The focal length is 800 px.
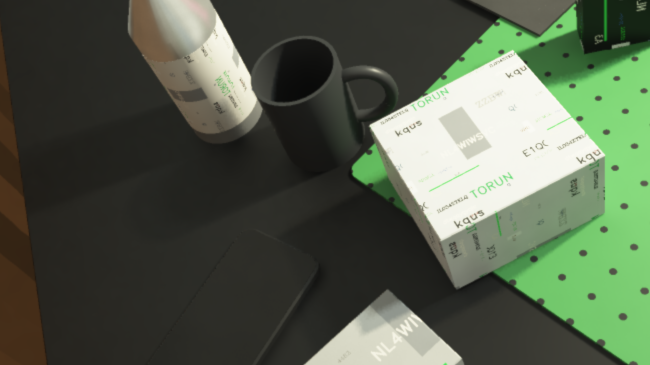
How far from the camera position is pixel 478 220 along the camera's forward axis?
0.501 meters

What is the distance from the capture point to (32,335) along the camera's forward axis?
3.116 ft

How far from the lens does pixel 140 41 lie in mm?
602

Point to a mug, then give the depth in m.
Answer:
[320,116], 0.596 m

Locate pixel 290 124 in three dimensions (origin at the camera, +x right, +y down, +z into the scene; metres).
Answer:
(-0.026, -0.044, 0.600)

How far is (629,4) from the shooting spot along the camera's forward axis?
1.949 ft

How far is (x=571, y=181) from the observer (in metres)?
0.509

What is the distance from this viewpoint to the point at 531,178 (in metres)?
0.507

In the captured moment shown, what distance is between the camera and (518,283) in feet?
1.791

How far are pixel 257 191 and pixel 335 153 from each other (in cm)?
7.4

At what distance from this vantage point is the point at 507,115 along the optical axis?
538 millimetres

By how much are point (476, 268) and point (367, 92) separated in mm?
204

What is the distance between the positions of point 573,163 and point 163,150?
0.365 meters

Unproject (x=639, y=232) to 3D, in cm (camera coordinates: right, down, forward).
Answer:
(21.0, 3.3, 54.2)
